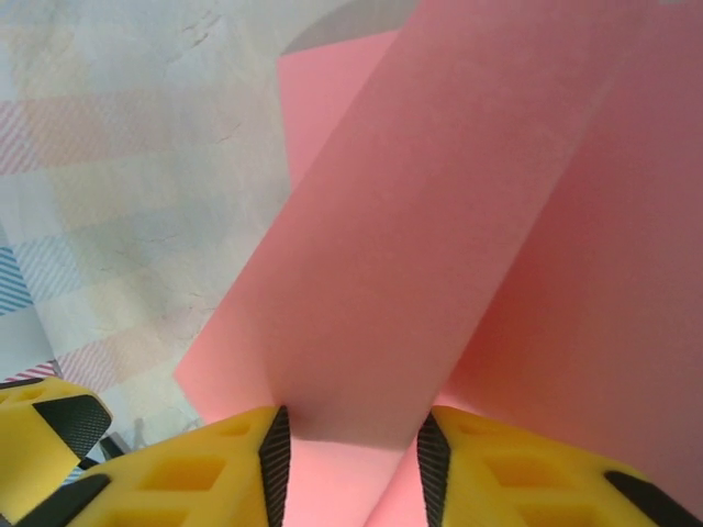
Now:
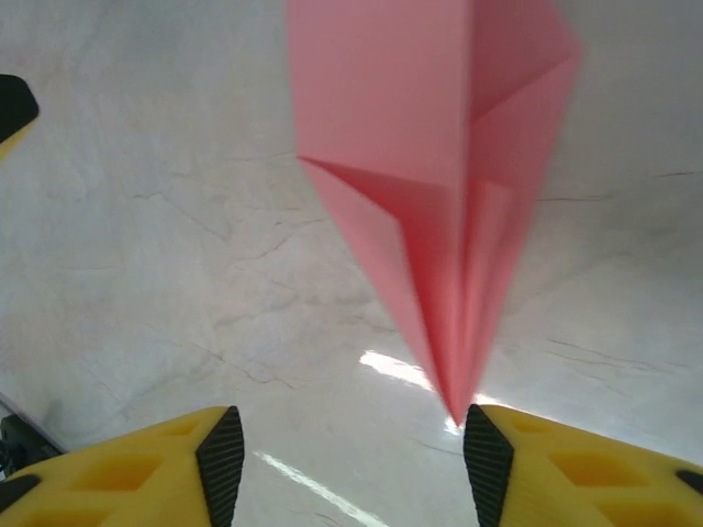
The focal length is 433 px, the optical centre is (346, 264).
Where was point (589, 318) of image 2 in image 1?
hidden
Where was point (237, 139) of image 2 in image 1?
[139, 220]
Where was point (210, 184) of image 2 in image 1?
[138, 263]
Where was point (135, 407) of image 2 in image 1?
hidden
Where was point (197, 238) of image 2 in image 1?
[147, 313]
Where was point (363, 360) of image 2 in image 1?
hidden
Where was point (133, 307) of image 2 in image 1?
[133, 367]
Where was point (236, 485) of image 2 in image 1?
on the gripper
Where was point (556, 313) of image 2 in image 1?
hidden
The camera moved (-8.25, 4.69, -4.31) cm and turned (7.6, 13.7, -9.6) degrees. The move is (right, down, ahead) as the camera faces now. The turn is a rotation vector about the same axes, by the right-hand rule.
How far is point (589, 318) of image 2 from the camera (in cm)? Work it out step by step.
Match in image 1: hidden, so can't triangulate
Depth by eye ~ 14.1 cm
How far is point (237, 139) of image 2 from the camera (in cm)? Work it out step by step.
Match in image 1: (139, 220)
Lens distortion: small
With the camera's turn undone = (139, 220) rotated by (-7.6, -13.7, 9.6) degrees = (4, 227)
Parallax in x = 4 - 237 = -233 px
Pixels from centre = 4 - 346 = -342 px
Depth = (focal length * move right - pixels from centre * move ahead) / parallax = (433 * (-8.25) - (-342) * (-4.31)) / (-233) = (-3572.25 - 1474.02) / (-233) = -5046.27 / (-233) = 21.7 cm
